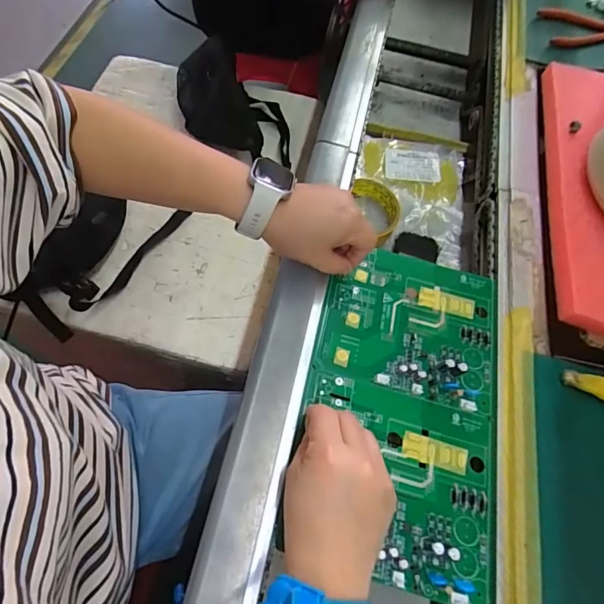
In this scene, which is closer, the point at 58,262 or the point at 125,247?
the point at 58,262

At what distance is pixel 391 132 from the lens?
617mm

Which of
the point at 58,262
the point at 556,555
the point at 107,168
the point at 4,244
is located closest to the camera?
the point at 4,244

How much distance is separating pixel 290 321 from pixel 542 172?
0.336m

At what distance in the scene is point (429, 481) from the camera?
0.365 m

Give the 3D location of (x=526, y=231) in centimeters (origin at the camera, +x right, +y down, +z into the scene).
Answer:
(23.1, -7.6, 47.0)

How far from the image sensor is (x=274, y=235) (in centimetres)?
35.2

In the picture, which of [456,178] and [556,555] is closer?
[556,555]

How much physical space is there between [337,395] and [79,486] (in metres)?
0.208

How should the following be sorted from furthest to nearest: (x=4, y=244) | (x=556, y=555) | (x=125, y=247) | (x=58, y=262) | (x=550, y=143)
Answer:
(x=125, y=247), (x=58, y=262), (x=550, y=143), (x=556, y=555), (x=4, y=244)

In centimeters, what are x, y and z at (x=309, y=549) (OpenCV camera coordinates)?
(0.2, 15.0, 27.6)

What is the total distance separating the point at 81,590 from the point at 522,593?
315 millimetres

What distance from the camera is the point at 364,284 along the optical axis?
1.399 ft

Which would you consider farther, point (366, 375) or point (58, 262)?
point (58, 262)

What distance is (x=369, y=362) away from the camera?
1.298 ft

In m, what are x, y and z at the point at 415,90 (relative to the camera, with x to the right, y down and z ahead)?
(0.175, -0.335, 0.672)

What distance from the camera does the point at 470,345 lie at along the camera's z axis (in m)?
0.418

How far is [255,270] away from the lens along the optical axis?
0.658 meters

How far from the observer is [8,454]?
0.217 meters

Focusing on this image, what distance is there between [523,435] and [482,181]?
306 mm

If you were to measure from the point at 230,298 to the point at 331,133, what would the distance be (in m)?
0.279

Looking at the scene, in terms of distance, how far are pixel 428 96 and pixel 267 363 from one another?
0.541 meters

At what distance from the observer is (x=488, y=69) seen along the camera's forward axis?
63.2 cm
